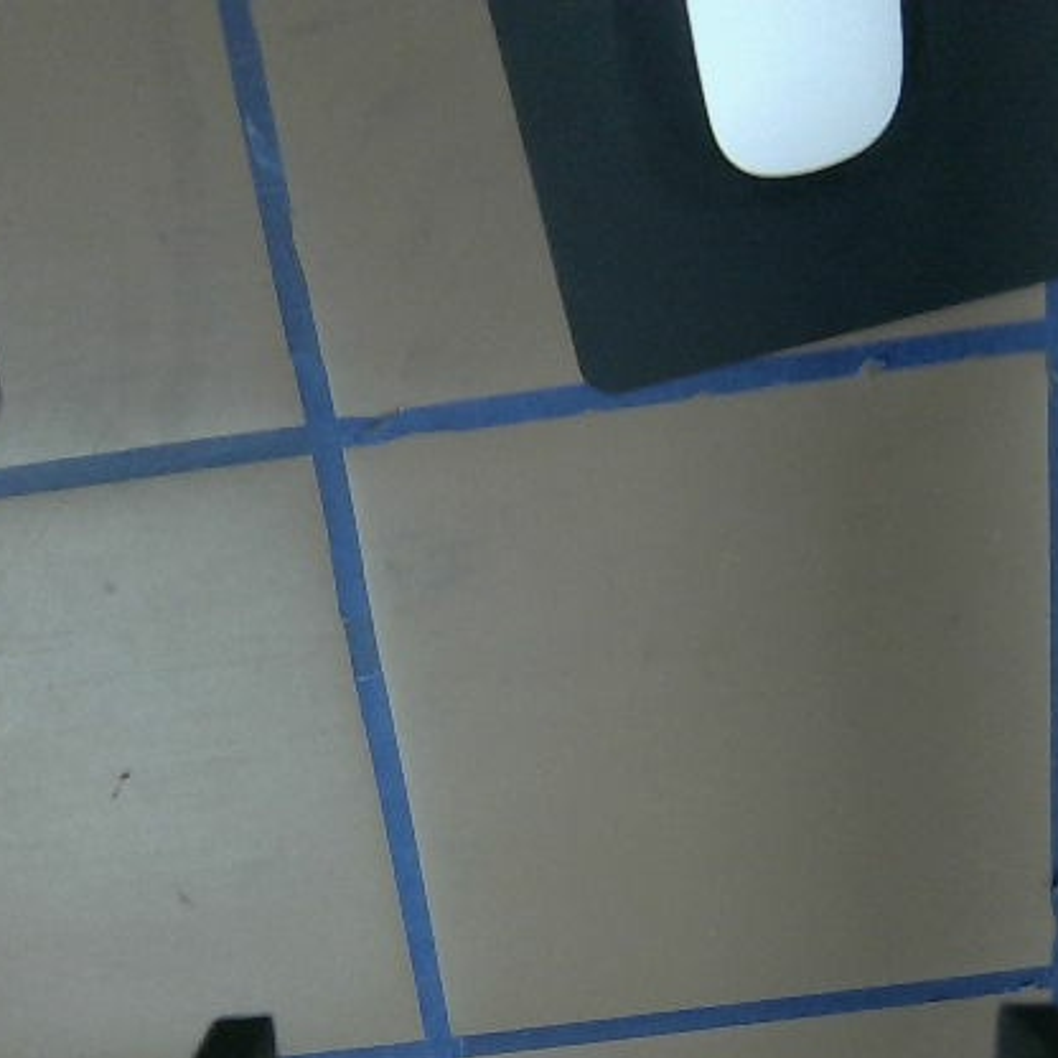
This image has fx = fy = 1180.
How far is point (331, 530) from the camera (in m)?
0.392
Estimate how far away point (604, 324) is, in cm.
37.2
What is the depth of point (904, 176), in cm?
35.9
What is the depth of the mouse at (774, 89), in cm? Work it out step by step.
Real size ≈ 5.9 cm
Edge pixels: (700, 89), (901, 89)
Size in pixels = 901 - 700 = 201 px
Distance = focal length * real size / size in pixels = 1180 * 5.9 / 201 = 34.6 cm
